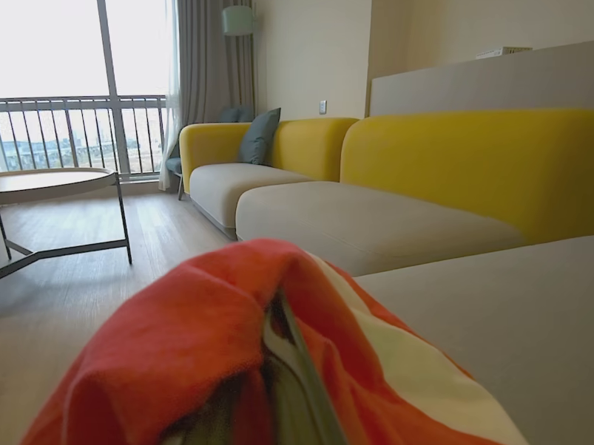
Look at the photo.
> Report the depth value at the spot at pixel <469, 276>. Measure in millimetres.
~666 millimetres
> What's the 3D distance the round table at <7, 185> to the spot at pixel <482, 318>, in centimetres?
~150.8 centimetres
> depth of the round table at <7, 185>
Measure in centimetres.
~120.9 centimetres
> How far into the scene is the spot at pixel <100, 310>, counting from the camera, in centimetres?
~123.8 centimetres
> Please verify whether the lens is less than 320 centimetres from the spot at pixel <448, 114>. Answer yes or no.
yes
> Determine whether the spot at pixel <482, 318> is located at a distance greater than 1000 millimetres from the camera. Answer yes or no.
no
